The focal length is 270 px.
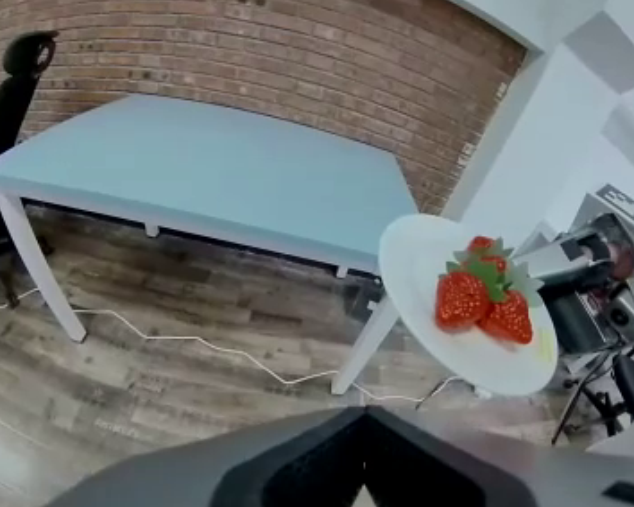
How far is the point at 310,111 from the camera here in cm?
108.1

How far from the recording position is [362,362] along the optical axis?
82.0 cm

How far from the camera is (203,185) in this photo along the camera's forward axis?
0.56 m

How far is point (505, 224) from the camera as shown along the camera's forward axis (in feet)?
3.54

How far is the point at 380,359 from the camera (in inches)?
46.77

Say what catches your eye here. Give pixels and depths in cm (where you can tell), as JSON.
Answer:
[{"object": "plate", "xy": [421, 264]}, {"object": "table", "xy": [183, 165], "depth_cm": 61.5}, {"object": "brick wall", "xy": [221, 29]}]

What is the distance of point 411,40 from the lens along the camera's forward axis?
2.841 feet

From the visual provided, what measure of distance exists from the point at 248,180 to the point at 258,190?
5.2 cm

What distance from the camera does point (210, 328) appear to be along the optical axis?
1.12 metres

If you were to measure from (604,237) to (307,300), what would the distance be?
4.149ft

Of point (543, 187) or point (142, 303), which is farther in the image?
point (142, 303)

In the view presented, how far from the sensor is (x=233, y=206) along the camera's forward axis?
528mm

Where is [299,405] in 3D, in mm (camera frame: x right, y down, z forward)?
(-79, 581, 952)

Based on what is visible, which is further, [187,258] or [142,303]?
[187,258]

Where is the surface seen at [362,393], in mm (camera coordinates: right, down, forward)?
(180, 589, 1038)

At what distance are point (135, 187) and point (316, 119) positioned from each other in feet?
2.66

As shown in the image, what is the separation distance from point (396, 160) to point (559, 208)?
968 mm
